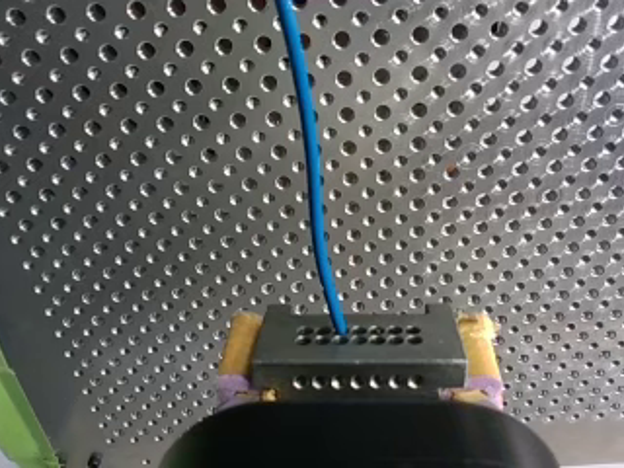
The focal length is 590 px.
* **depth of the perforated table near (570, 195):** 33.9 cm
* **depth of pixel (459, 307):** 39.8 cm
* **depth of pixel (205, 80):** 31.8 cm
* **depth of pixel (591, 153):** 32.1 cm
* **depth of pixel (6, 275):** 39.4 cm
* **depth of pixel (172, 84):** 32.0 cm
